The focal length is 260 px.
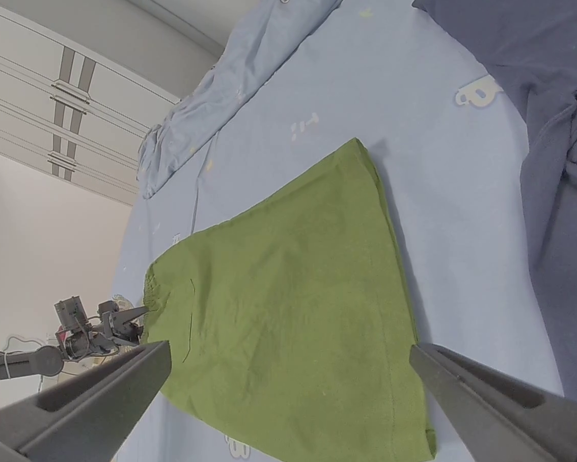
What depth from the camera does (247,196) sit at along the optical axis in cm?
39.9

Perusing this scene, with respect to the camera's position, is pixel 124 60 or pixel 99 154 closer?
pixel 124 60

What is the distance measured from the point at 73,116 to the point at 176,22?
2.716ft

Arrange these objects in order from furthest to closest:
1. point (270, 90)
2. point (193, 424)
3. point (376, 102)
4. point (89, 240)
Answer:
point (89, 240), point (270, 90), point (193, 424), point (376, 102)

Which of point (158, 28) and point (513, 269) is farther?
point (158, 28)

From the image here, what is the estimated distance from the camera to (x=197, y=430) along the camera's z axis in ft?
1.006

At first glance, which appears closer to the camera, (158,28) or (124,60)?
(124,60)

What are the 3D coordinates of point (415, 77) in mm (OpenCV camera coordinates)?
(133, -158, 232)

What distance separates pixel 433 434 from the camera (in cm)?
12.6

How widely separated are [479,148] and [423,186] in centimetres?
5.4

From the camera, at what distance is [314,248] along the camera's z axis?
249 millimetres

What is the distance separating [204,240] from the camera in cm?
38.9

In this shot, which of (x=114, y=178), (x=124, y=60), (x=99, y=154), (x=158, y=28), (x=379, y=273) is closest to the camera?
(x=379, y=273)

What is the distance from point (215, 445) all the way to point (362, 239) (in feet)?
1.019

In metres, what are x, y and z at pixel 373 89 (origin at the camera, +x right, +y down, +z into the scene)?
(0.098, -0.161, 0.272)

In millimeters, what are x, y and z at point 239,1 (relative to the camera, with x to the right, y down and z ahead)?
(-262, -1213, 1101)

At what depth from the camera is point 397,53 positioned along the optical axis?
0.260 meters

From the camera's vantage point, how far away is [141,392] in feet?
0.227

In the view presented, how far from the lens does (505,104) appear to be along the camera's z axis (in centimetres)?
15.9

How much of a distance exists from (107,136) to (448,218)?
1844 mm

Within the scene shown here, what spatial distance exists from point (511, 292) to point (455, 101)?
0.539ft

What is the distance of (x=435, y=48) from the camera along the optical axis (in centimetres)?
22.1

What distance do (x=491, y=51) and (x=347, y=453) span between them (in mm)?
328
